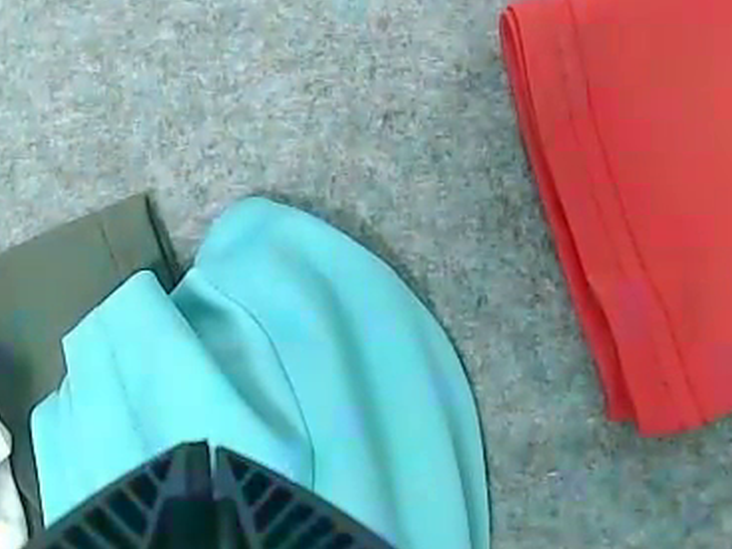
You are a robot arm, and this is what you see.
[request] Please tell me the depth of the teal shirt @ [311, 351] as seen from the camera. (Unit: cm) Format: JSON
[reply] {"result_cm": 27.1}
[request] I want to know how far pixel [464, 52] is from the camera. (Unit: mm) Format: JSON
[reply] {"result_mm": 302}
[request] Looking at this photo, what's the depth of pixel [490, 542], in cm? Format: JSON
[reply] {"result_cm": 28.7}
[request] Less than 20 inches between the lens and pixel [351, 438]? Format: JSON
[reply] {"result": true}
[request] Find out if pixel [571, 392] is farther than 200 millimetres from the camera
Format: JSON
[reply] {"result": true}
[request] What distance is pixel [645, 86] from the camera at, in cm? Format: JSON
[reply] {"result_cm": 28.7}
